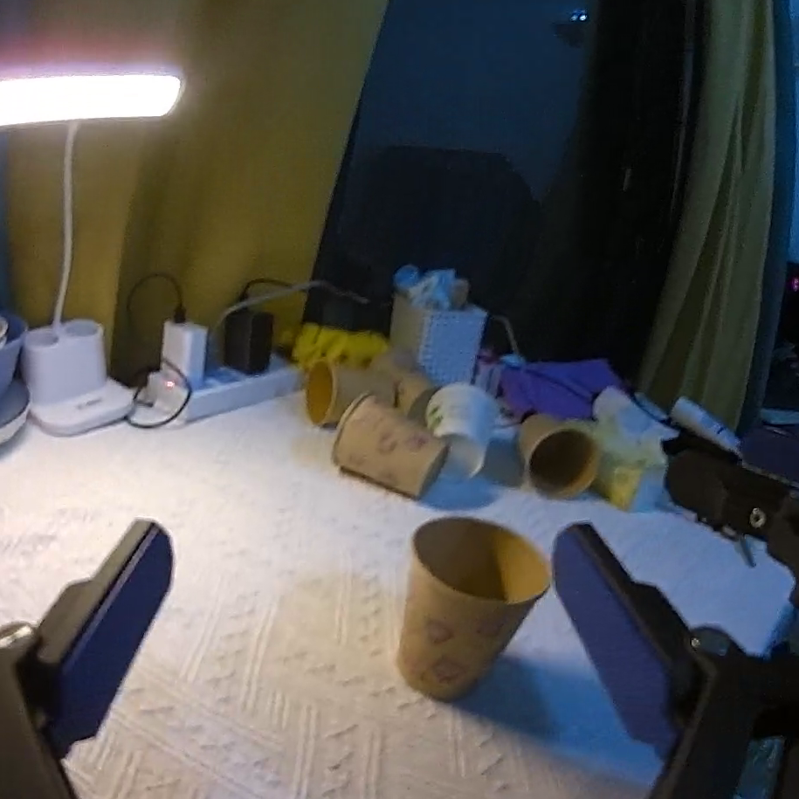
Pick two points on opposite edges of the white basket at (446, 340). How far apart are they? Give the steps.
Actual size ≈ 12.0 cm
Edge pixels: (390, 336), (479, 348)
Size in the image = sqrt((479 - 390)^2 + (348 - 336)^2) = 90 px
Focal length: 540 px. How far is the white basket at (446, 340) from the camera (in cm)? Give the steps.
Distance = focal length * actual size / size in the image = 540 * 12.0 / 90 = 72.0 cm
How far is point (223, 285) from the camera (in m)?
0.574
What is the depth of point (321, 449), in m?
0.519
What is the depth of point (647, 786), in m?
0.193
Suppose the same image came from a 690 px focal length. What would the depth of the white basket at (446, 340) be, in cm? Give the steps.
Distance = focal length * actual size / size in the image = 690 * 12.0 / 90 = 92.0 cm
